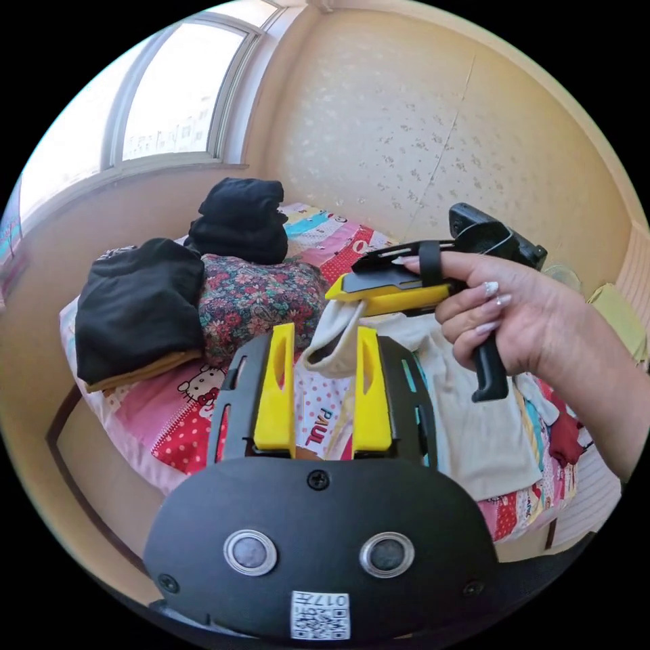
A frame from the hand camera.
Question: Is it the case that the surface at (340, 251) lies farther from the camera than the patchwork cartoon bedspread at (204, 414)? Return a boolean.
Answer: True

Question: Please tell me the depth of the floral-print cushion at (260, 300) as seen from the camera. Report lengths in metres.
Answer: 0.380

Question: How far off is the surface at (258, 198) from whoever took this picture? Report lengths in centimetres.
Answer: 52.6

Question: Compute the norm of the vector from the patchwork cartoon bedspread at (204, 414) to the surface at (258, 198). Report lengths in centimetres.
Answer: 64.1

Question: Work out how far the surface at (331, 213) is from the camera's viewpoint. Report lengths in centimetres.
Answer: 144.4

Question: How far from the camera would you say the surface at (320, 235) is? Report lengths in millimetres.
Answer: 1039

